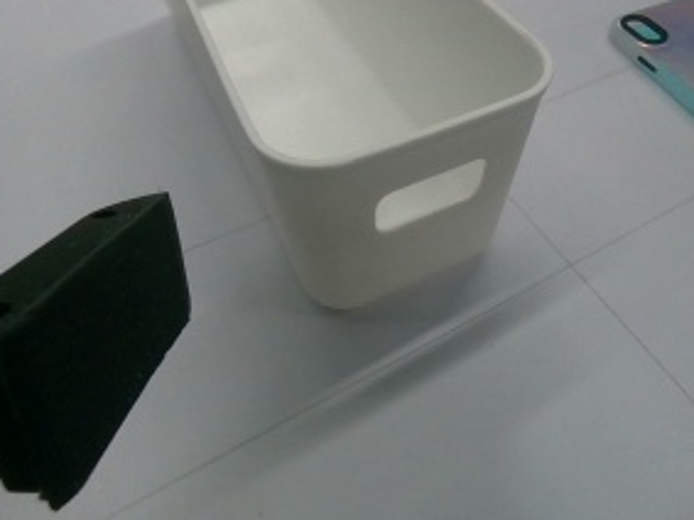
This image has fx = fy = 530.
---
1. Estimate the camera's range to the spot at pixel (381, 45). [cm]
28.5 centimeters
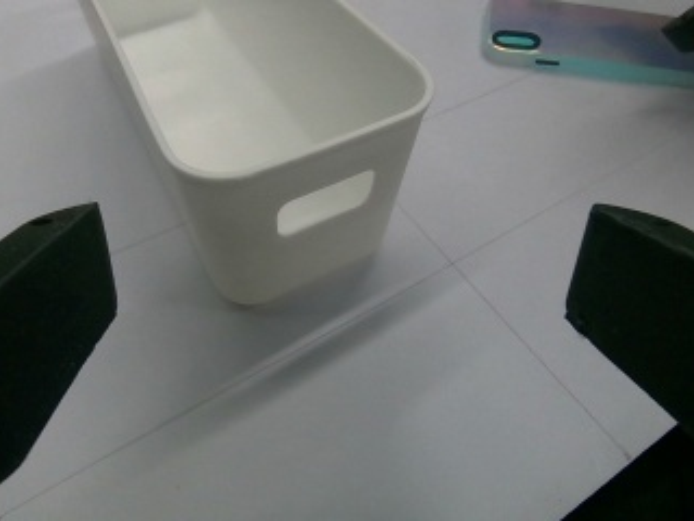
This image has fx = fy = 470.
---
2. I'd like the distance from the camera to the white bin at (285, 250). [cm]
18.4 centimeters
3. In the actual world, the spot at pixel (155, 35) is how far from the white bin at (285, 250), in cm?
25.1 centimeters
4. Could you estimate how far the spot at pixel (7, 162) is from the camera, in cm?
26.2 centimeters
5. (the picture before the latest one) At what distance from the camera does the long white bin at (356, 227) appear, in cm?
16.9 centimeters
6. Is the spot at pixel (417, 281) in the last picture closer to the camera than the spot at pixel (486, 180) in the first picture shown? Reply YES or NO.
NO
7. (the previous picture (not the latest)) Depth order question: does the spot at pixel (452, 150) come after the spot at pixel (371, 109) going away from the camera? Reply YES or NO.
NO
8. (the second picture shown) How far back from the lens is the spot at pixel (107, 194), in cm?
25.3 centimeters
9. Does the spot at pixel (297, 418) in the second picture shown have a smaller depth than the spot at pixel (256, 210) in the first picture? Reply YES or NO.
YES
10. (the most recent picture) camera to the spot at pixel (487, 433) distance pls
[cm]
19.6 centimeters
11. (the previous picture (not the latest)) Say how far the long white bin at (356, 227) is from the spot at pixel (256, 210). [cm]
10.3 centimeters
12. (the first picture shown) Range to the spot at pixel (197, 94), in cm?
31.4 centimeters
